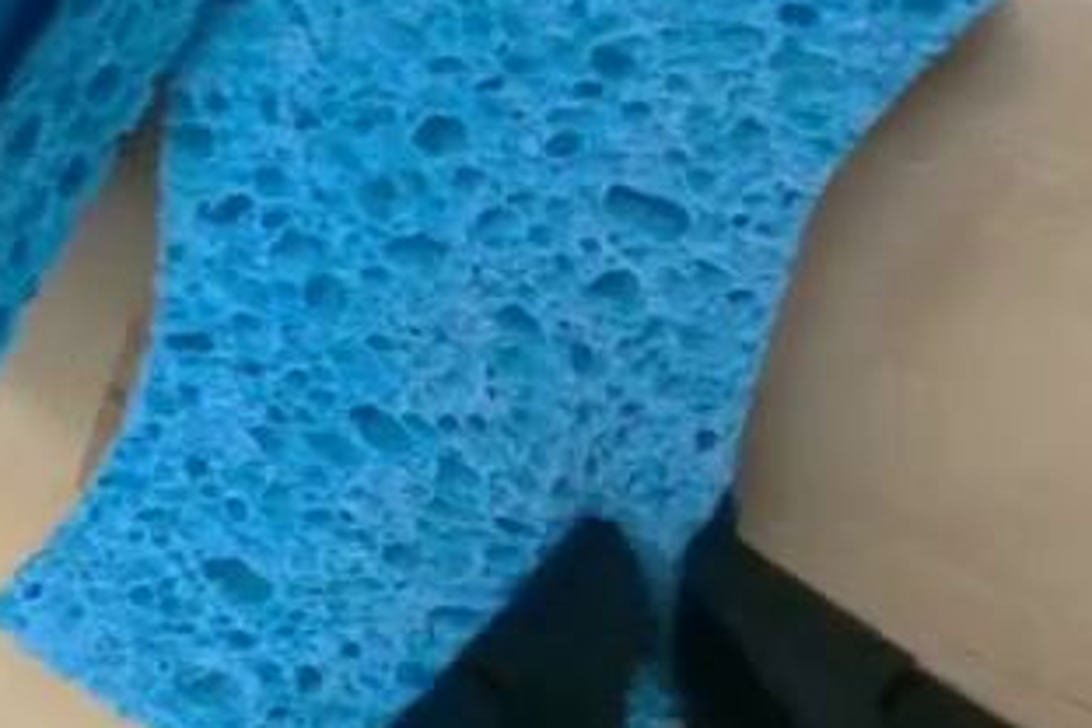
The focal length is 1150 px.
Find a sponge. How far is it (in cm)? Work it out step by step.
Position in the image: (582, 12)
Edge pixels: (65, 11), (739, 417)
Span in pixels = sqrt((739 - 65)**2 + (417 - 11)**2) = 787 px
Actual span ~ 6.7 cm
Distance from the camera = focal length * actual span / span in pixels = 1150 * 6.7 / 787 = 9.8 cm
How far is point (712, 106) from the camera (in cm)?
9.9
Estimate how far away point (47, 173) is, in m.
0.10
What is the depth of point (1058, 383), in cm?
10.7
